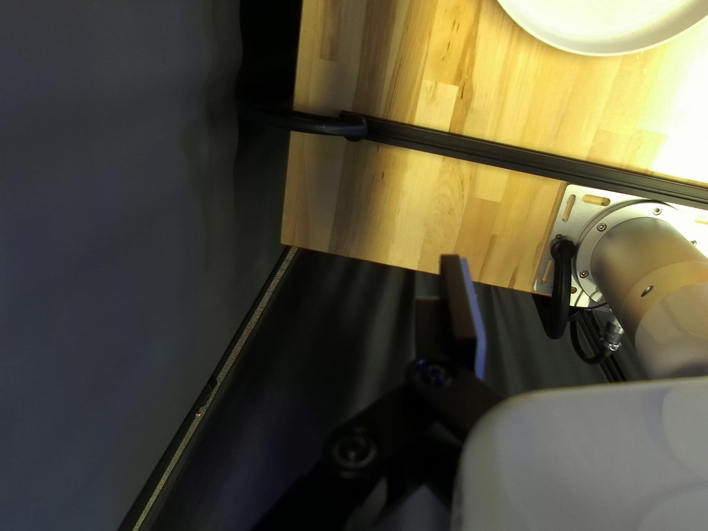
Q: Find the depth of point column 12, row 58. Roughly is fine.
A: 0.32 metres
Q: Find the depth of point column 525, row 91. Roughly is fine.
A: 0.49 metres
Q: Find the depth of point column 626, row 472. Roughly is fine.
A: 0.06 metres
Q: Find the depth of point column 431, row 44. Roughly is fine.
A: 0.48 metres
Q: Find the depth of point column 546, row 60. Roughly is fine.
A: 0.47 metres
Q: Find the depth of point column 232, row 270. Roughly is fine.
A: 0.77 metres
